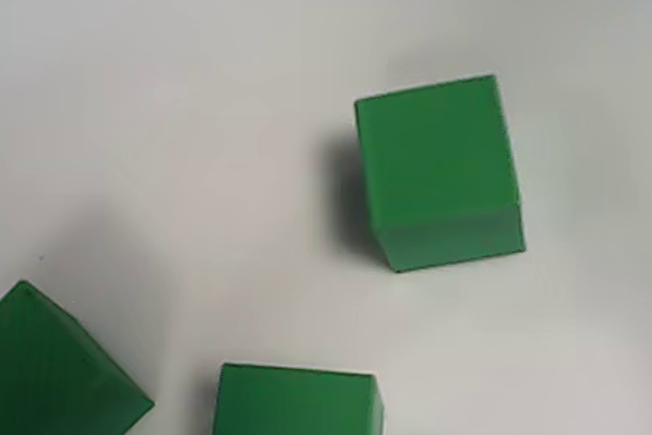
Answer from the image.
What gripper opening do I need for the green cube at (442, 187)?
about 2.0 centimeters
From this vantage point, how far off is the green cube at (442, 187)?
about 10.5 centimeters
